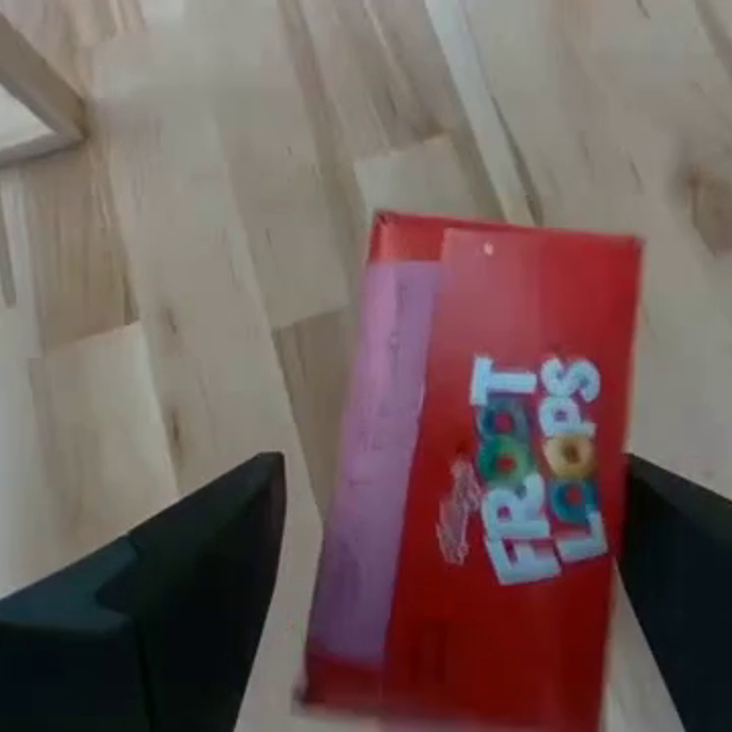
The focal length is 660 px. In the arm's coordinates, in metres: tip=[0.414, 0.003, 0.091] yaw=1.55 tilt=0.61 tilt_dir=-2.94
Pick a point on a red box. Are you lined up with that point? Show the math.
Red box: pixel (460, 617)
Going straight down, the gripper lands at: (456, 485)
Error right in the picture ≈ 0.001 m
Error up in the picture ≈ -0.018 m
Picture right, in the arm's axes = (cos(yaw), sin(yaw)) = (cos(1.55), sin(1.55)) = (0.021, 1.000)
Picture up, in the arm's axes = (-sin(yaw), cos(yaw)) = (-1.000, 0.021)
Move = error right × picture right + error up × picture up = 0.001 × (0.021, 1.000) + (-0.018) × (-1.000, 0.021) = (0.018, 0.001) m
New position = tip + move = (0.414, 0.003) + (0.018, 0.001) = (0.432, 0.004) m
Distance to move = √(0.018² + 0.001²) = 0.018 m
Lined up (within 0.02 m)? 0.018 < 0.02, so yes
